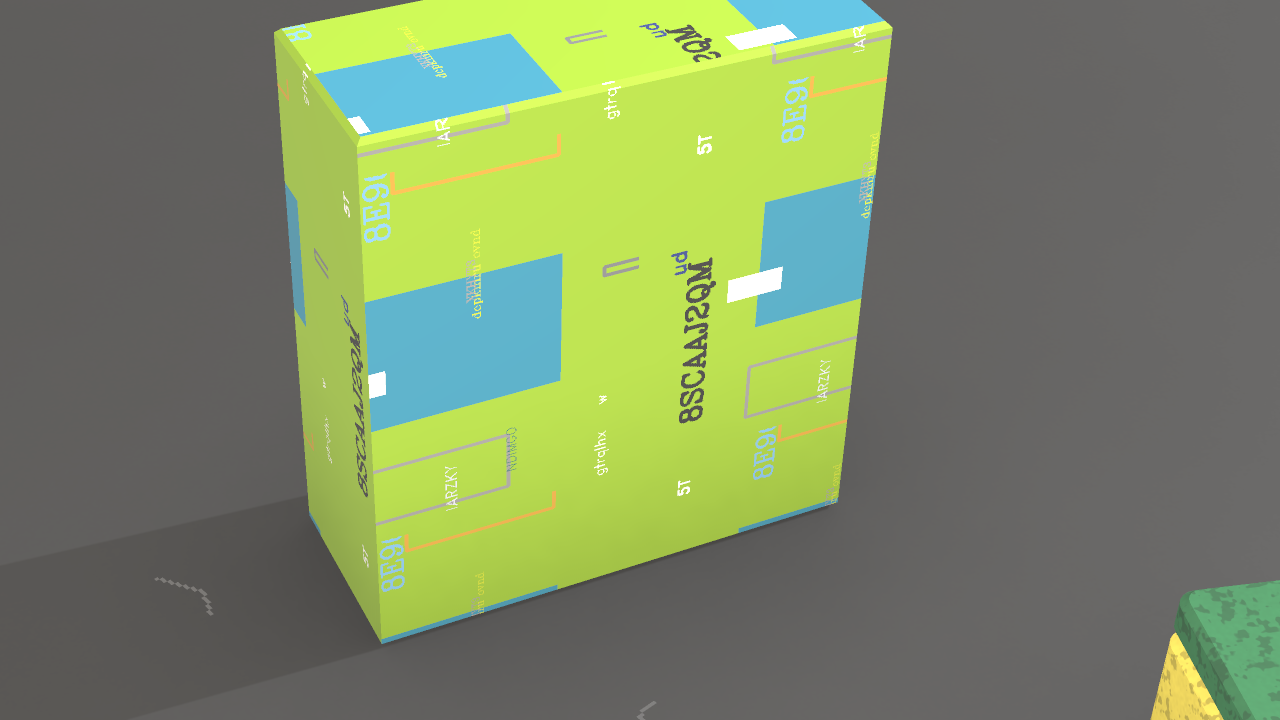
Input: camera to the surface at <1036, 39> distance pls
Output: 47.2 centimetres
Input: camera to the surface at <813, 321> distance pls
Output: 32.5 centimetres
Input: camera to the box at pixel <571, 281> distance pls
Output: 29.9 centimetres
